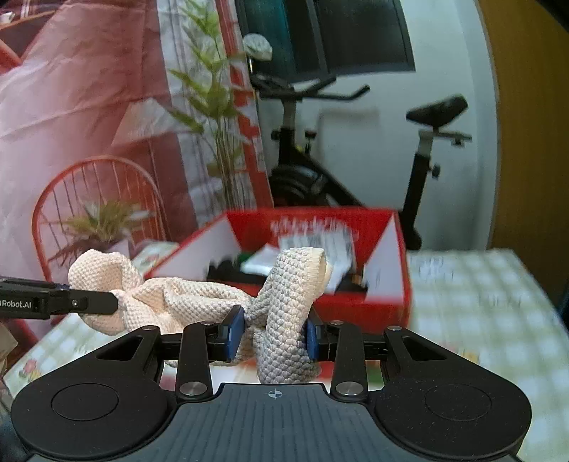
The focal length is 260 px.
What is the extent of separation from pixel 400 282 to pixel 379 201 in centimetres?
113.7

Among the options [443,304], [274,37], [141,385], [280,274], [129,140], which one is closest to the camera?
[141,385]

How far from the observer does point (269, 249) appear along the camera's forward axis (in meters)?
0.479

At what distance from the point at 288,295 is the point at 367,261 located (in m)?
0.347

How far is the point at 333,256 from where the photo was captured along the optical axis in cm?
44.8

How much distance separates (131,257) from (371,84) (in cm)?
123.2

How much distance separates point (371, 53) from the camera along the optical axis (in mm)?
1027

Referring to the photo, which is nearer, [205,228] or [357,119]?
[205,228]

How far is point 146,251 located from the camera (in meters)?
0.716

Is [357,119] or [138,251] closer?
[138,251]

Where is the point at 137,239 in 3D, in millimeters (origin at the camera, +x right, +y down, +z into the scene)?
(-400, -27, 718)

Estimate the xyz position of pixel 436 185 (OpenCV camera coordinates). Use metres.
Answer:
(0.769, -0.295, 1.048)

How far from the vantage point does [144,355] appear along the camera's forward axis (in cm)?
6.9

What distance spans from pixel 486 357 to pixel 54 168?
0.916m

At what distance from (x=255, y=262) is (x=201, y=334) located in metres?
0.326

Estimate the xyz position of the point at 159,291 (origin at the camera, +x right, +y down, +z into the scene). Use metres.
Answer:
(-0.086, 0.033, 0.190)

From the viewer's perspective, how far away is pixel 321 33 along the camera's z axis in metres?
1.105

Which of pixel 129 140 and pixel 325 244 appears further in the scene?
pixel 129 140

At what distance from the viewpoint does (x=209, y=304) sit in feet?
0.485

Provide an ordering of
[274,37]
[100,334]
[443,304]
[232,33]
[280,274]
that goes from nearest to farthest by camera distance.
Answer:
1. [280,274]
2. [443,304]
3. [100,334]
4. [232,33]
5. [274,37]

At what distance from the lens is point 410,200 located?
0.898 meters

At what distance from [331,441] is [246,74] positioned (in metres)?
1.147

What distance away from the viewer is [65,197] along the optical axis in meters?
0.515
